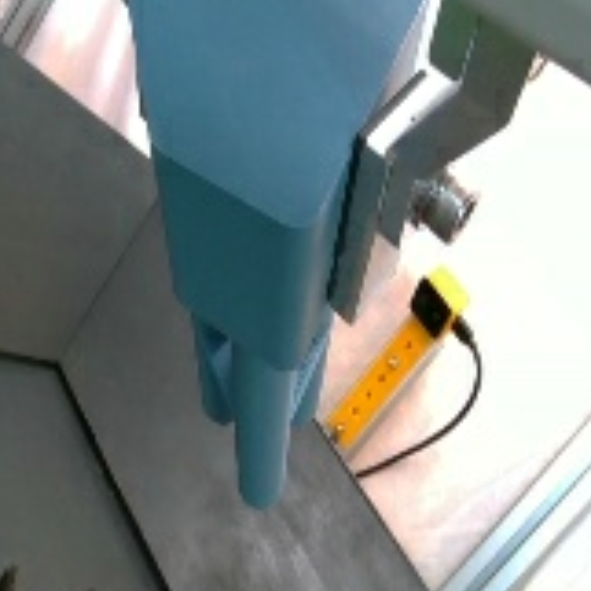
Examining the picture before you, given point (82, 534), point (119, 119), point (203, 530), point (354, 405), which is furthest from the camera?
point (119, 119)

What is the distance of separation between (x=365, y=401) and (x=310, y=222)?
555 millimetres

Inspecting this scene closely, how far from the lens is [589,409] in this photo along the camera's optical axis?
2.019ft

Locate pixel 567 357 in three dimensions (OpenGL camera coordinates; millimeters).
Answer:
(278, -49, -633)

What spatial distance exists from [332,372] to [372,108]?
0.592 metres

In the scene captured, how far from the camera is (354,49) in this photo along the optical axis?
12.8 cm

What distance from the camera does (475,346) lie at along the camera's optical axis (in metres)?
0.600

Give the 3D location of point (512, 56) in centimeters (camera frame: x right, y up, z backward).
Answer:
(3.3, 2.7, -9.2)

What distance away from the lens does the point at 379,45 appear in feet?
0.425

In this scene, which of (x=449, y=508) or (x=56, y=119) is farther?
(x=449, y=508)

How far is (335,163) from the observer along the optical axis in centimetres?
11.5

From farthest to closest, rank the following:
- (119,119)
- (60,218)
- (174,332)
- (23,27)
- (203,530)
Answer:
1. (23,27)
2. (119,119)
3. (174,332)
4. (60,218)
5. (203,530)

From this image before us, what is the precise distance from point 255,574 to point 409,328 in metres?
0.259

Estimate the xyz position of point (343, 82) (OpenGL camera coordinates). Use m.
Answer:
(0.010, 0.034, -0.124)

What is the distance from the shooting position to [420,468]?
0.659 meters

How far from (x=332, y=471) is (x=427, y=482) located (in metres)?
0.132

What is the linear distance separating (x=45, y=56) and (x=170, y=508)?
71.9cm

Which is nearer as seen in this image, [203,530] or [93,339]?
[203,530]

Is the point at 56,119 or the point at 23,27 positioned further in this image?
the point at 23,27

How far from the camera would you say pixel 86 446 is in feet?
1.733

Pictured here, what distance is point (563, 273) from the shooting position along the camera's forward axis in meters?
0.650

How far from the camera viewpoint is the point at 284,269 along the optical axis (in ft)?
0.364
